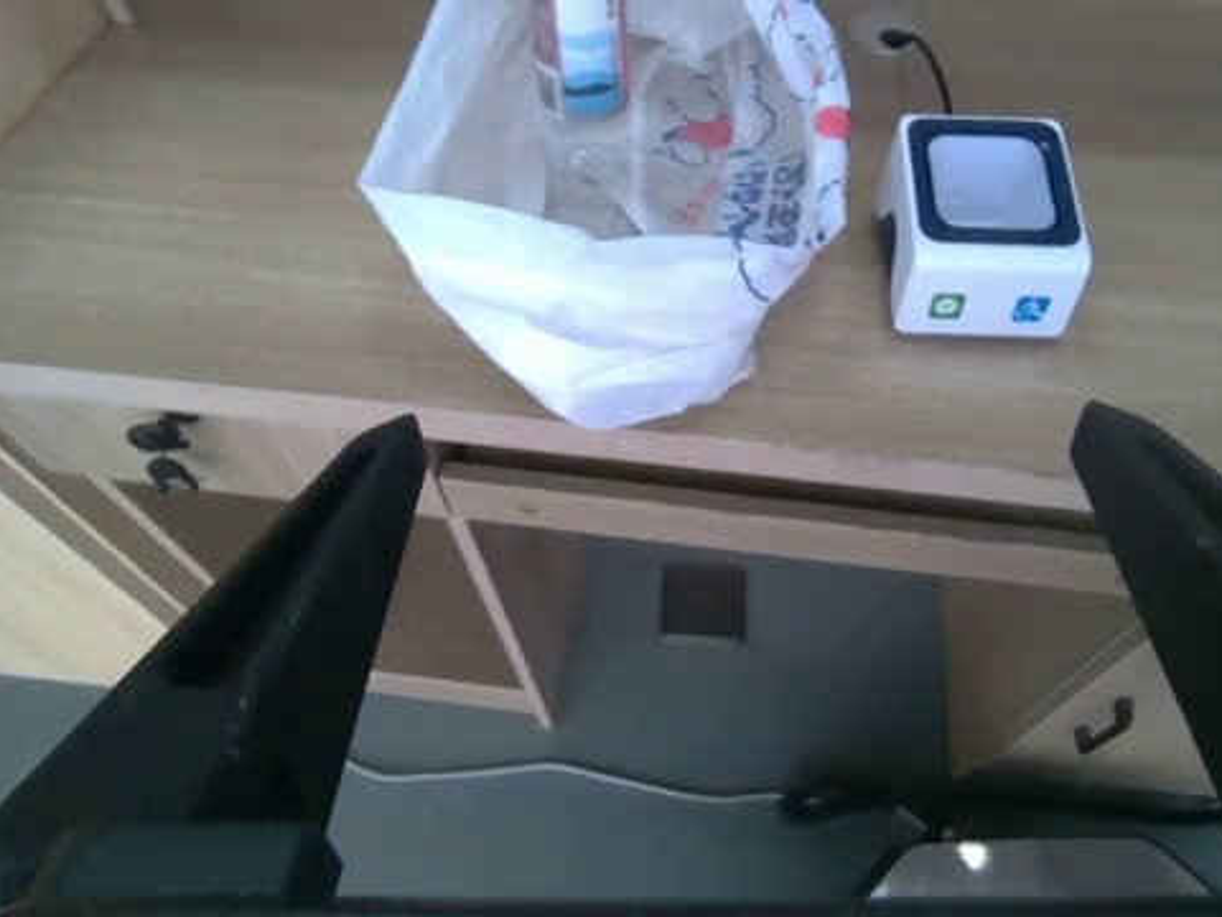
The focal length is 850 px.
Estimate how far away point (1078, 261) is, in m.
0.430
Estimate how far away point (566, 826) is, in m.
1.006
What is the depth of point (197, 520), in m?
0.736
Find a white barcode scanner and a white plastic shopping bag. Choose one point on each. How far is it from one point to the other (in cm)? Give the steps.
White barcode scanner: at (989, 227), depth ≈ 43.6 cm
White plastic shopping bag: at (619, 281), depth ≈ 39.7 cm
Difference across the image ≈ 19.3 cm
Depth difference = 43.6 - 39.7 = 3.9 cm
Distance = √(difference across the image² + depth difference²) = √(19.3² + 3.9²) = 19.7 cm
